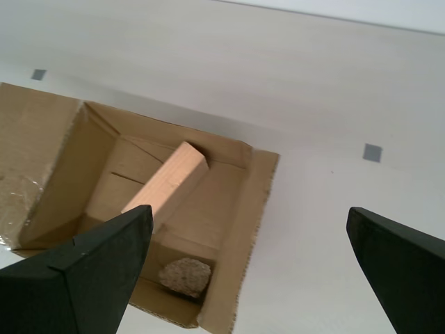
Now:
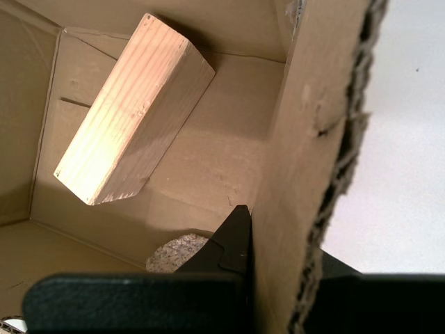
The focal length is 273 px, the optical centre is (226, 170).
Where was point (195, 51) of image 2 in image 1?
[205, 160]
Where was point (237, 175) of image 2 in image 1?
[216, 224]
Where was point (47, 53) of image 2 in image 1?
[109, 147]
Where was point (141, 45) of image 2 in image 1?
[180, 155]
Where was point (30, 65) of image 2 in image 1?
[101, 153]
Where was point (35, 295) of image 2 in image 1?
on the gripper
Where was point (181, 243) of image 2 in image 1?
[181, 262]
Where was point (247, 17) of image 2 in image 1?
[230, 151]
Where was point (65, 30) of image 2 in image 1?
[121, 136]
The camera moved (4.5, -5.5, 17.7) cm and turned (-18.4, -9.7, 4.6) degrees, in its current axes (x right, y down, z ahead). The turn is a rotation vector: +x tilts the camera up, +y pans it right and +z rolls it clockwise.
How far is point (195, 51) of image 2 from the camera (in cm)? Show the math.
Same point in image 1: (205, 160)
Lens distortion: small
With the camera's turn undone = (205, 160) rotated by (18.4, 9.7, -4.6) degrees = (247, 68)
Parallax in x = 247 - 195 = 52 px
Pixels from centre = 247 - 226 = 21 px
Depth = (focal length * move right - pixels from centre * move ahead) / parallax = (273 * 4.5 - 21 * 17.7) / 52 = (1228.5 - 371.7) / 52 = 856.8 / 52 = 16.5 cm
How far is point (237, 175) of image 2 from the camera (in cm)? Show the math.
Same point in image 1: (216, 224)
Lens distortion: small
With the camera's turn undone = (216, 224) rotated by (18.4, 9.7, -4.6) degrees = (263, 134)
Parallax in y = 134 - 175 = -41 px
Pixels from centre = 134 - 170 = -36 px
Depth = (focal length * move down - pixels from centre * move ahead) / parallax = (273 * (-5.5) - (-36) * 17.7) / (-41) = (-1501.5 - (-637.2)) / (-41) = -864.3 / (-41) = 21.1 cm
